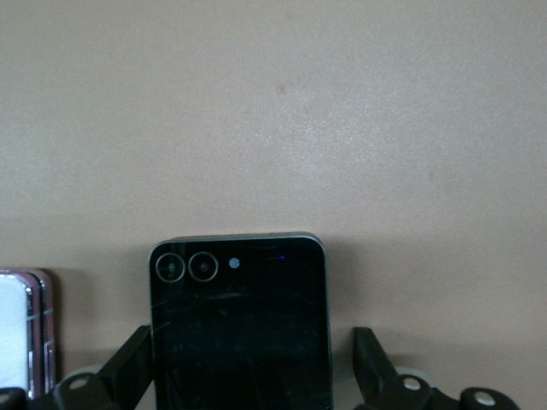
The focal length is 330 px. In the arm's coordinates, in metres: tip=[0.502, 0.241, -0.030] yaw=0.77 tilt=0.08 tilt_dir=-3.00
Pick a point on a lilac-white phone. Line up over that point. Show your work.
Lilac-white phone: pixel (26, 329)
Going straight down, the gripper lands at: (255, 333)
Error right in the picture: about -0.087 m
Error up in the picture: about 0.016 m
Picture right, in the arm's axes = (cos(yaw), sin(yaw)) = (cos(0.77), sin(0.77)) = (0.718, 0.696)
Picture up, in the arm's axes = (-sin(yaw), cos(yaw)) = (-0.696, 0.718)
Move = error right * picture right + error up * picture up = -0.087 * (0.718, 0.696) + 0.016 * (-0.696, 0.718) = (-0.074, -0.049) m
Target = tip + move = (0.502, 0.241) + (-0.074, -0.049) = (0.428, 0.192) m
Length of the move = sqrt((-0.074)^2 + (-0.049)^2) = 0.089 m
Lined up already (within 0.02 m)? 0.089 >= 0.02, so no
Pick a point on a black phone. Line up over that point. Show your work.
Black phone: pixel (239, 325)
Going straight down, the gripper lands at: (255, 333)
Error right in the picture: about -0.001 m
Error up in the picture: about 0.019 m
Picture right, in the arm's axes = (cos(yaw), sin(yaw)) = (cos(0.77), sin(0.77)) = (0.718, 0.696)
Picture up, in the arm's axes = (-sin(yaw), cos(yaw)) = (-0.696, 0.718)
Move = error right * picture right + error up * picture up = -0.001 * (0.718, 0.696) + 0.019 * (-0.696, 0.718) = (-0.014, 0.013) m
Target = tip + move = (0.502, 0.241) + (-0.014, 0.013) = (0.488, 0.254) m
Length of the move = sqrt((-0.014)^2 + 0.013^2) = 0.019 m
Lined up already (within 0.02 m)? 0.019 < 0.02, so yes
